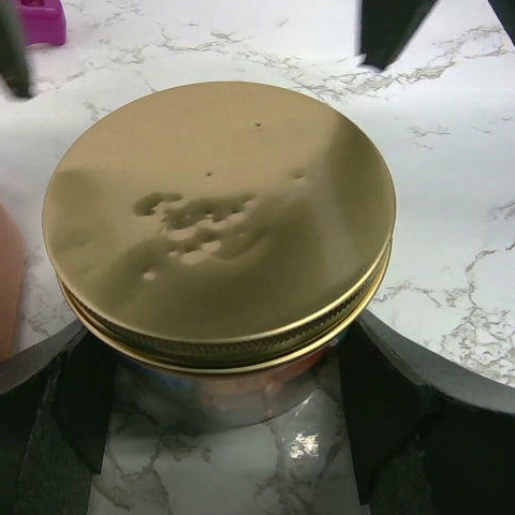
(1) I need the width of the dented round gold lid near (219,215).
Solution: About 7.8 centimeters.
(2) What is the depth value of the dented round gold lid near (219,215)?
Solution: About 9.4 centimeters.
